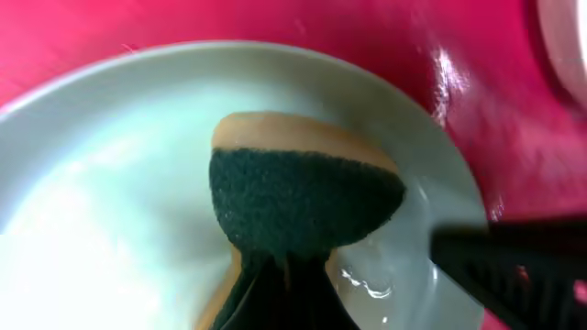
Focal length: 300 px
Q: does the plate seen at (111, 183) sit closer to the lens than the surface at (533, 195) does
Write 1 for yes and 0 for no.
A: 1
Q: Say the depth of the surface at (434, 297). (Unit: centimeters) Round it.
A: Maybe 13 centimeters.
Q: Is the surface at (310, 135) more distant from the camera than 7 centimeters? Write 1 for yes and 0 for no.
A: 1
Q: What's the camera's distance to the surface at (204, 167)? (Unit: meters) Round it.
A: It's roughly 0.10 meters from the lens.
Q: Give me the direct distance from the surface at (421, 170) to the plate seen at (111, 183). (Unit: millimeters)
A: It's about 111 millimeters.
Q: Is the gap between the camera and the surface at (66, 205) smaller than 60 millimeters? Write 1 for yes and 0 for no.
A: 0
